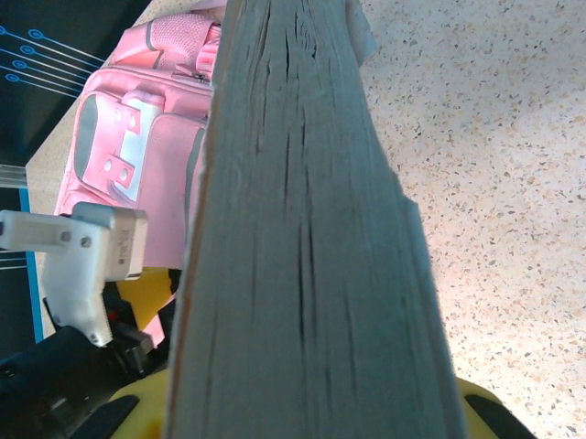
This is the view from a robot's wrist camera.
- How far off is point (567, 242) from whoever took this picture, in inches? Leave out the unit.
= 8.2
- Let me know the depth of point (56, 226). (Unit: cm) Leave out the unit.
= 19.0
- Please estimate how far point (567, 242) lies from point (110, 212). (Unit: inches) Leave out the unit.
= 10.2
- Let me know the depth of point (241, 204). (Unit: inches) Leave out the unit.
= 2.6
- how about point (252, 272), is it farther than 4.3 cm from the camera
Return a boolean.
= true
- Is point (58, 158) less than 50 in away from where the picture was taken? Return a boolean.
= true
